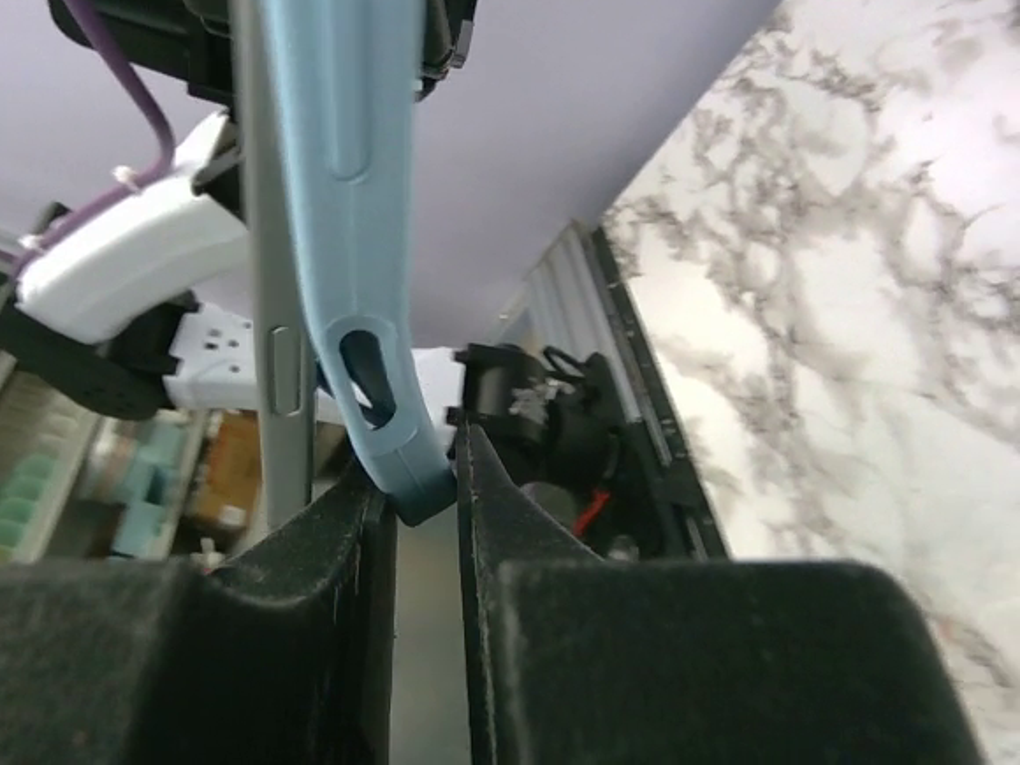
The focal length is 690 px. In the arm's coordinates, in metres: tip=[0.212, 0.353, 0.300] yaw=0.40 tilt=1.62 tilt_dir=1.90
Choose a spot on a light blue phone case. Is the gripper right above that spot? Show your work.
Light blue phone case: pixel (357, 187)
Where the gripper would land: right of the image
Error right in the image: about 0.062 m (measured parallel to the ground, though from here the point appears left of the landing spot)
Error up in the image: about -0.025 m
Image right, in the arm's axes = (cos(yaw), sin(yaw)) = (cos(0.40), sin(0.40)) = (0.921, 0.389)
Image up, in the arm's axes = (-sin(yaw), cos(yaw)) = (-0.389, 0.921)
Move = error right * image right + error up * image up = 0.062 * (0.921, 0.389) + (-0.025) * (-0.389, 0.921) = (0.067, 0.001) m
Goal = tip + move = (0.212, 0.353) + (0.067, 0.001) = (0.279, 0.354) m
Distance to move = sqrt(0.067^2 + 0.001^2) = 0.067 m
Lined up (within 0.02 m)? 0.067 >= 0.02, so no
